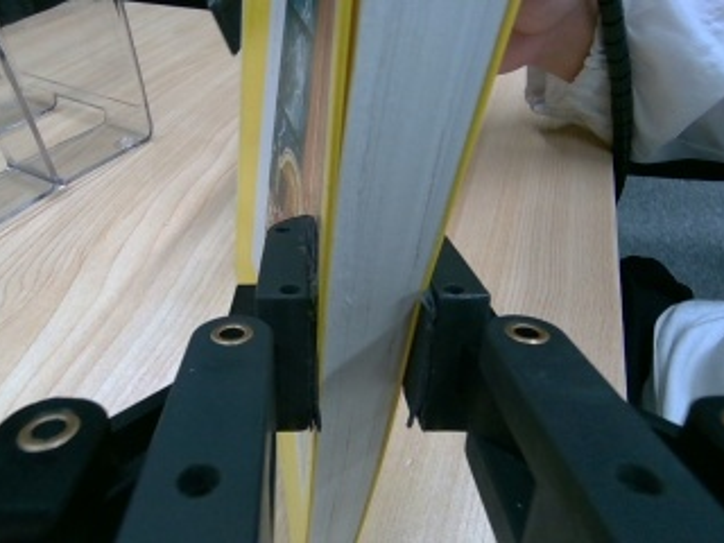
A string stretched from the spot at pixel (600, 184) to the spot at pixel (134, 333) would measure 0.282m.
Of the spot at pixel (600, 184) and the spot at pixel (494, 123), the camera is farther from the spot at pixel (494, 123).
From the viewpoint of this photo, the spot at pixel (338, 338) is 0.084m away.
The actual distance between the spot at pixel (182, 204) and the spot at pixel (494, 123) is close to 0.230m.
